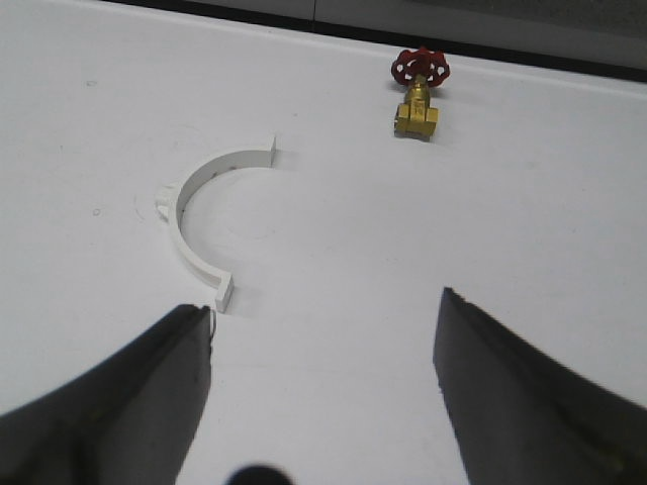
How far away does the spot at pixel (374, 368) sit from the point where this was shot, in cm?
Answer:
32.6 centimeters.
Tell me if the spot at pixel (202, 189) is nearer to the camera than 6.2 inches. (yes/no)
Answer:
No.
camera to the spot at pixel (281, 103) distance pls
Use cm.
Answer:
45.6 centimeters.
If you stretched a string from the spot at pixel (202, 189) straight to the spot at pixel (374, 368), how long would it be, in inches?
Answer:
7.5 inches.
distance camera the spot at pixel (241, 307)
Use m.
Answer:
0.342 meters.
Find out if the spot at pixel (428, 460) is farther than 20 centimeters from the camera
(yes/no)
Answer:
Yes.
